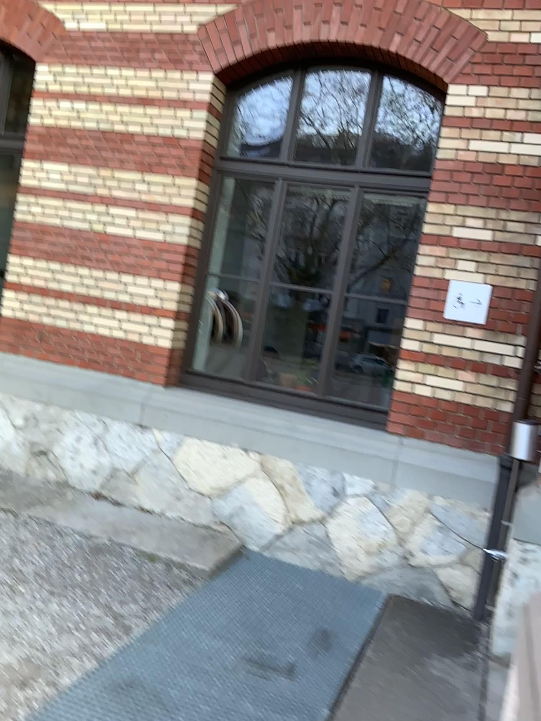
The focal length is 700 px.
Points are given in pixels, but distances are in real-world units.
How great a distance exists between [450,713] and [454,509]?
1516 millimetres

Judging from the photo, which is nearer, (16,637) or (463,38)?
(16,637)

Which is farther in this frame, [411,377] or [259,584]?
[411,377]

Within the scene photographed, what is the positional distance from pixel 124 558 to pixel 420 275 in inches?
103

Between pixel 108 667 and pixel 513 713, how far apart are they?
1.84m

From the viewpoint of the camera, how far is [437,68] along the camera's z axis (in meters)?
4.64

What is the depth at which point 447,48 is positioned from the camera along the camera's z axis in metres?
4.59

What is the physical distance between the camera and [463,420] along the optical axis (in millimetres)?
4556

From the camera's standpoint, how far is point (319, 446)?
187 inches

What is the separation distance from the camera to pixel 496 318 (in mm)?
4459

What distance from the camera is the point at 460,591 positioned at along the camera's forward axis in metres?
4.47

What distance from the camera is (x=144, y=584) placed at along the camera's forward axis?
4.04m

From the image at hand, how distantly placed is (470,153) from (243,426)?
7.83ft

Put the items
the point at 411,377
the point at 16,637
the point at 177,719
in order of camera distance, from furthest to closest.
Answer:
the point at 411,377, the point at 16,637, the point at 177,719

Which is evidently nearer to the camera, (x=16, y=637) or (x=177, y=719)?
(x=177, y=719)

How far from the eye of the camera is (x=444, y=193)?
459 centimetres

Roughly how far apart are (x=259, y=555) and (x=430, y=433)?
144cm

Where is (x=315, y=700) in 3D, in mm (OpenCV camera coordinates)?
(198, 1492, 3114)

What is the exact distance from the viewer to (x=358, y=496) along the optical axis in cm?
466

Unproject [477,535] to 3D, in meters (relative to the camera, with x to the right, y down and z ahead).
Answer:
(1.30, 1.10, 4.43)

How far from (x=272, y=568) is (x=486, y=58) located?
3619 mm

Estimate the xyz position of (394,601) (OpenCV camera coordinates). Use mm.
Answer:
(770, 1493, 4383)

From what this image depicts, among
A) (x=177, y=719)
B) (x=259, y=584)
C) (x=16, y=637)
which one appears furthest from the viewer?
(x=259, y=584)
